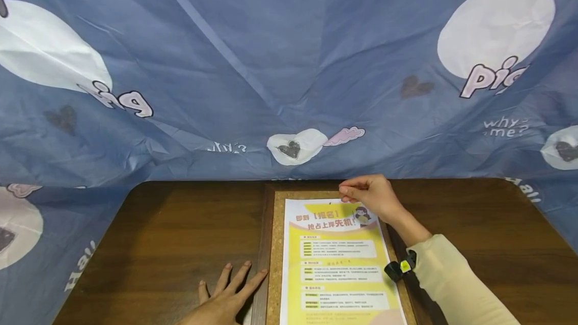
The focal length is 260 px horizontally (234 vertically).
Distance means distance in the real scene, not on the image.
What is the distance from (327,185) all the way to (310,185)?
44 mm

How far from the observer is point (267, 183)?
654mm

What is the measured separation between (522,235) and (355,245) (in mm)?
398

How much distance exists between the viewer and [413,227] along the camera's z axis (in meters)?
0.398

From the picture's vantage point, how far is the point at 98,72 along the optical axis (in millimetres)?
330

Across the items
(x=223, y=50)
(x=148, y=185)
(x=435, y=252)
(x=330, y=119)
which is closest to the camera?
(x=223, y=50)

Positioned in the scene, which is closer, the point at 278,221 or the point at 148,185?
the point at 278,221

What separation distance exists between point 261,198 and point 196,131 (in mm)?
260

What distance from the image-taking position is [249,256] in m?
0.538

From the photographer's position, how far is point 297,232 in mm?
548

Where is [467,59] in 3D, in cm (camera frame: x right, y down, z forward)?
(27.7, -17.8, 38.8)

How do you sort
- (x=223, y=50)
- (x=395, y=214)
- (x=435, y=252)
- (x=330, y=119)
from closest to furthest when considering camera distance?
(x=223, y=50), (x=435, y=252), (x=395, y=214), (x=330, y=119)

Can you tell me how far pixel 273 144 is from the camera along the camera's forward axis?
1.653 ft

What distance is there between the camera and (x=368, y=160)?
58.2cm

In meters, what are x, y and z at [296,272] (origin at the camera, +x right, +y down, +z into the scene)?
(0.014, 0.230, 0.488)

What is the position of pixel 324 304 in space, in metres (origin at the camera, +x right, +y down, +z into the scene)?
(0.063, 0.275, 0.448)

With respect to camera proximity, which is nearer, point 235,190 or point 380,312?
point 380,312

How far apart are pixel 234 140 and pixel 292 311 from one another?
1.144ft

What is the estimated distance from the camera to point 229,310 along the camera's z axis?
1.315ft

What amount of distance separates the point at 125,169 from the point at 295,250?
1.206ft

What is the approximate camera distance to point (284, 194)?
0.626m

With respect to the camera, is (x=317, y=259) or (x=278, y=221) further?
(x=278, y=221)

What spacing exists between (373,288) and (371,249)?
0.269 ft
